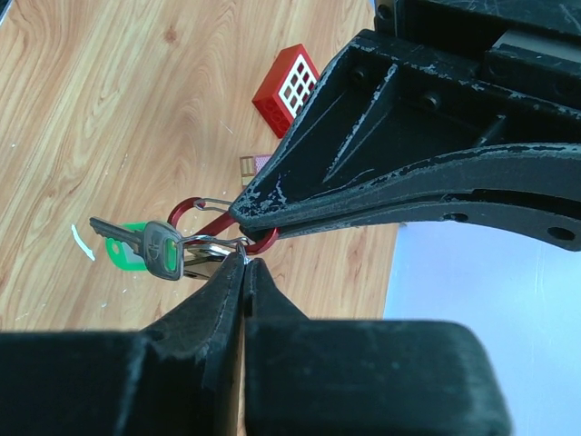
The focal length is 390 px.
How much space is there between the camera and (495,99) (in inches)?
4.78

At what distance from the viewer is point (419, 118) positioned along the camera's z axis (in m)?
0.142

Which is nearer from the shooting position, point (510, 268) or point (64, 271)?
point (64, 271)

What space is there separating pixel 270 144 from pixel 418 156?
358 mm

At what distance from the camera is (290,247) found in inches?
20.25

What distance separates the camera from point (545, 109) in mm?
113

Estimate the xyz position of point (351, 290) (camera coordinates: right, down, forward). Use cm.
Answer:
(10.0, 11.9, 65.2)

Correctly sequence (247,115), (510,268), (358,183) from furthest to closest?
(510,268) → (247,115) → (358,183)

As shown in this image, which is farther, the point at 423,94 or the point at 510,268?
the point at 510,268

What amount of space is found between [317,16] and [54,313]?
505 mm

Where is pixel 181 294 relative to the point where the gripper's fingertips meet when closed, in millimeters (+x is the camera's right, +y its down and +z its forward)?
(-89, 57, 224)

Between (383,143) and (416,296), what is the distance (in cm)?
67.1

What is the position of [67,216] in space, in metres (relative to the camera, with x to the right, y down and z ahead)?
(-0.171, -0.001, 0.285)

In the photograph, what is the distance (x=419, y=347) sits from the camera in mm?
35

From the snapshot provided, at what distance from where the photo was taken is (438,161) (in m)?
0.123

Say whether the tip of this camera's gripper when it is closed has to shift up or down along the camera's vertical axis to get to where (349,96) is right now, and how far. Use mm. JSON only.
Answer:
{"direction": "up", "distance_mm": 65}

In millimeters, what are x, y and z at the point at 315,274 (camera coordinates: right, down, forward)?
(35, 81, 564)

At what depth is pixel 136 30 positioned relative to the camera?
0.329 m

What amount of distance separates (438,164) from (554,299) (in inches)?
25.72

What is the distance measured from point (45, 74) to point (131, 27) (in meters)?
0.091

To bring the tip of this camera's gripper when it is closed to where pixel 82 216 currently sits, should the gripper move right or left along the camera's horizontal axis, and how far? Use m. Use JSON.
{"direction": "left", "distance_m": 0.146}

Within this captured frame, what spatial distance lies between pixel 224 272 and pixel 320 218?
0.141 feet

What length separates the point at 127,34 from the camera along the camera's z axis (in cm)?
32.3

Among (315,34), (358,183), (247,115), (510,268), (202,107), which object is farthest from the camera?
(510,268)

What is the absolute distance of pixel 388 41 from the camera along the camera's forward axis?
0.143 meters

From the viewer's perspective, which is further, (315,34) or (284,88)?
(315,34)

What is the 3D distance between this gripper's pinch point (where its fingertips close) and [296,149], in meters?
0.048
